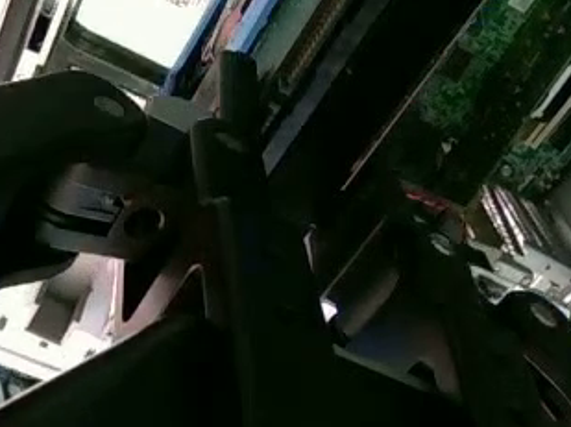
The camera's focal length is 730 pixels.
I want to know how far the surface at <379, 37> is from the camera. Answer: Roughly 5.0 inches.
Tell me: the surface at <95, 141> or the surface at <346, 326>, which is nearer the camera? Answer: The surface at <95, 141>.
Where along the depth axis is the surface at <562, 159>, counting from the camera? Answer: Roughly 20.1 inches.
